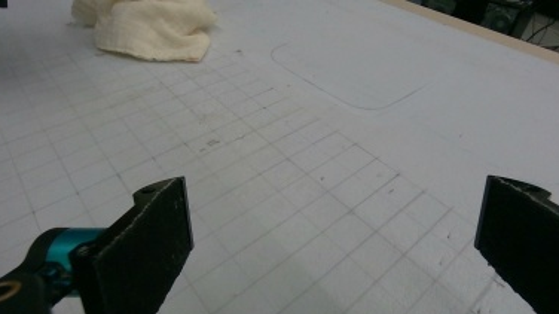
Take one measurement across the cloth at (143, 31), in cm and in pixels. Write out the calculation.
Real span ≈ 11.3 cm
Opposite edges: (94, 31), (208, 31)
Span in pixels = 208 − 94 = 114 px
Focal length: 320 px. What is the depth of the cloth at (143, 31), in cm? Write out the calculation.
Distance from the camera = focal length × real span ÷ span in pixels = 320 × 11.3 ÷ 114 = 31.7 cm
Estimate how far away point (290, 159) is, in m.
0.221
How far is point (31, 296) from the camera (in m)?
0.052
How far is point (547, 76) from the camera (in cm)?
31.4
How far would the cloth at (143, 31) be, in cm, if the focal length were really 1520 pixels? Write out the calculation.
Distance from the camera = focal length × real span ÷ span in pixels = 1520 × 11.3 ÷ 114 = 150.7 cm
